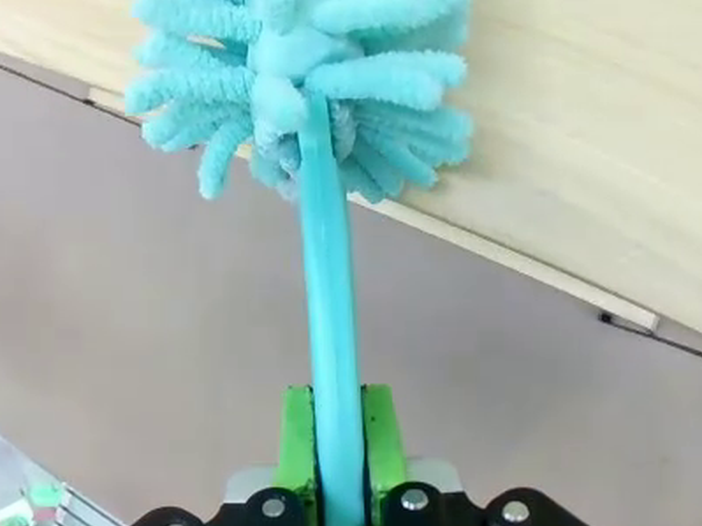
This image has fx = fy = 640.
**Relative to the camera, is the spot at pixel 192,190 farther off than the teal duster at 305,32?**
yes

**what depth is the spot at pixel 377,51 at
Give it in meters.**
around 0.145 meters

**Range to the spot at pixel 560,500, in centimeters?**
around 48.4 centimeters

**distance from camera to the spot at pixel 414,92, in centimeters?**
around 13.5 centimeters

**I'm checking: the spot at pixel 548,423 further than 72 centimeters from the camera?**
no

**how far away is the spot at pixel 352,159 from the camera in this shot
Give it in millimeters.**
around 159 millimeters

